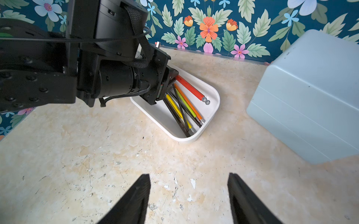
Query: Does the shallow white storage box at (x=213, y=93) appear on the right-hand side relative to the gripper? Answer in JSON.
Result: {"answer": true}
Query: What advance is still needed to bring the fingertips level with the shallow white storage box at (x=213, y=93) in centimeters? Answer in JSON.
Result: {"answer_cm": 25.3}
